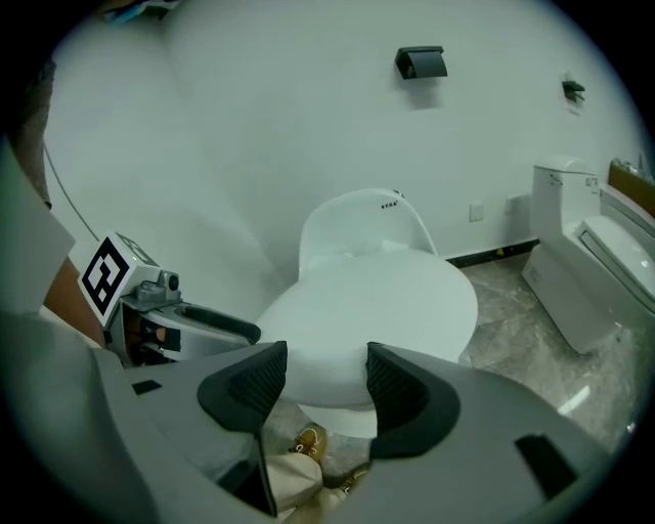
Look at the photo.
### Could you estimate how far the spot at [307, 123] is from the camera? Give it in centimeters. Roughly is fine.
53 cm

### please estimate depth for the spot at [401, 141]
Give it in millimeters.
501 mm

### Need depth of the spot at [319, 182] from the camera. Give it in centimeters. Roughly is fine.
68 cm

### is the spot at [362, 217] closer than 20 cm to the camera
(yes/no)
no

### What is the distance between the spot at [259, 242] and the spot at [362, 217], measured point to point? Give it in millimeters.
763 mm

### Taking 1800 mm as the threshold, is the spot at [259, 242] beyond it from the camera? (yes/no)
no

